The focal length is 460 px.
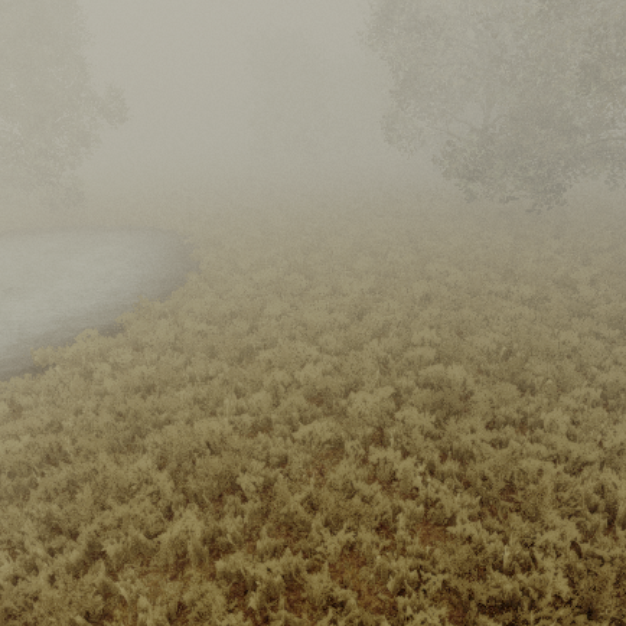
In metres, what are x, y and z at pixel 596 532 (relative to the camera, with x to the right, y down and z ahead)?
(3.51, 2.75, 5.59)

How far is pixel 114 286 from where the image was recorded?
15684 mm

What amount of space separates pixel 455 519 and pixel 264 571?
2.66 m

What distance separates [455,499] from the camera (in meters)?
6.00

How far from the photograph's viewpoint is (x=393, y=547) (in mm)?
5470

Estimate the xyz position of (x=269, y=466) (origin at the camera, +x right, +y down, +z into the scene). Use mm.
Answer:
(-700, 2444, 7051)

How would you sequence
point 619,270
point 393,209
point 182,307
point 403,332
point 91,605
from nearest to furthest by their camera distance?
point 91,605 → point 403,332 → point 182,307 → point 619,270 → point 393,209

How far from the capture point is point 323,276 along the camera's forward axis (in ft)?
50.4

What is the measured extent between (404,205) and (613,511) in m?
23.1

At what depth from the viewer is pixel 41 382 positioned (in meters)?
8.55

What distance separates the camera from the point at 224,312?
12.0 m

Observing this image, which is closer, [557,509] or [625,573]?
[625,573]

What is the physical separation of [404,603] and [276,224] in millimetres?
20013

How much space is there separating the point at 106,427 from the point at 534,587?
21.3 ft

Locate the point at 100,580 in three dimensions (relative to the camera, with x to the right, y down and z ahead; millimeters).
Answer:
(-2382, 2995, 4786)

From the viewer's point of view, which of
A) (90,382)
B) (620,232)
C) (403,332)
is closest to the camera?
(90,382)

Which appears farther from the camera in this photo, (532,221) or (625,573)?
(532,221)

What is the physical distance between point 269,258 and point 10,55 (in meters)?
16.2

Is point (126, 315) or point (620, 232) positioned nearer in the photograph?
point (126, 315)

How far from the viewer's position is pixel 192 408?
26.8 ft

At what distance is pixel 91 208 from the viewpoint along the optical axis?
28282 millimetres

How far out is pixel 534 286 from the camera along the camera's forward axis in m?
13.4
